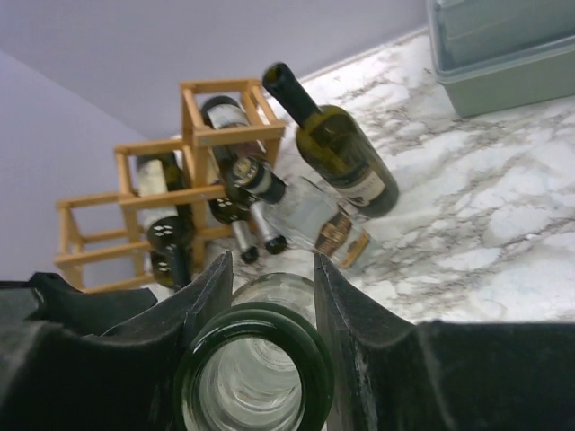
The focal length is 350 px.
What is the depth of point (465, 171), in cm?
49.6
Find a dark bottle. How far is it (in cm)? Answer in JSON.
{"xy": [222, 112], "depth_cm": 53.3}
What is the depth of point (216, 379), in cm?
9.5
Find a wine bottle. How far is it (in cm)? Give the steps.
Position in the image: (332, 143)
Edge pixels: (306, 161), (351, 116)
Span in the image = sqrt((351 - 306)**2 + (161 - 116)**2) = 64 px
Actual span ~ 7.0 cm
Depth = focal length * actual span / span in the image = 350 * 7.0 / 64 = 38.3 cm
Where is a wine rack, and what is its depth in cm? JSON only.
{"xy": [199, 138], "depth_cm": 45.0}
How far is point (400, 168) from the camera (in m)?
0.551
